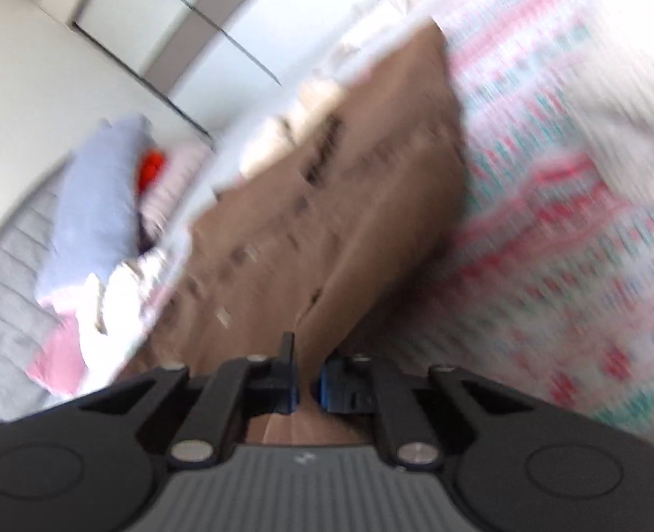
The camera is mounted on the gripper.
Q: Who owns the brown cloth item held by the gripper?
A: I can't tell from the photo who owns it.
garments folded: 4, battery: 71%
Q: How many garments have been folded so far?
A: 4 garments have been folded so far.
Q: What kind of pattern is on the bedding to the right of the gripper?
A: Floral bands in pink and teal
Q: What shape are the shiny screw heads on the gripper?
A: Round
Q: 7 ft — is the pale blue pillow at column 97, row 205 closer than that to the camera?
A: yep
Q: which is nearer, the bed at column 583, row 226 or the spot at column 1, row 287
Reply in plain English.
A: Looking at the bed at column 583, row 226 and the spot at column 1, row 287, the camera sits closer to the bed at column 583, row 226.
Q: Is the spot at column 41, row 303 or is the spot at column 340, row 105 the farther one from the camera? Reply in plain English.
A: Between the spot at column 41, row 303 and the spot at column 340, row 105, the one lying at greater depth is the spot at column 41, row 303.
